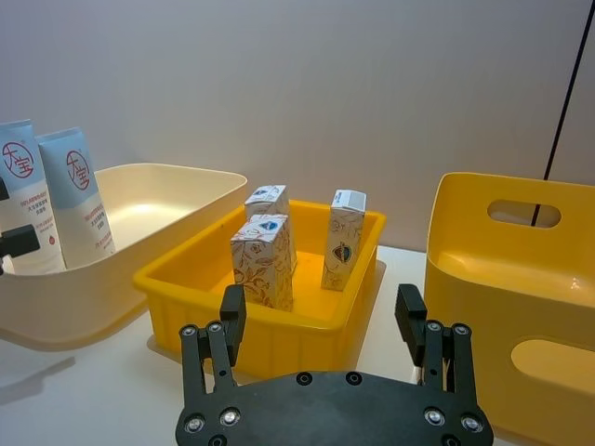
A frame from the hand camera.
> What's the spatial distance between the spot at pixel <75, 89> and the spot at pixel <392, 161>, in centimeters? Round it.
Approx. 56cm
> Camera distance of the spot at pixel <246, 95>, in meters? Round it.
Approx. 0.53m
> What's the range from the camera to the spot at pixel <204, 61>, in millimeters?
Approx. 532mm
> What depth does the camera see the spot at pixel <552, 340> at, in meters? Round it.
Approx. 0.21m
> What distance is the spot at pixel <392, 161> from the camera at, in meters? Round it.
Approx. 0.49m
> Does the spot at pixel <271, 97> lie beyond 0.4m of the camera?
Yes
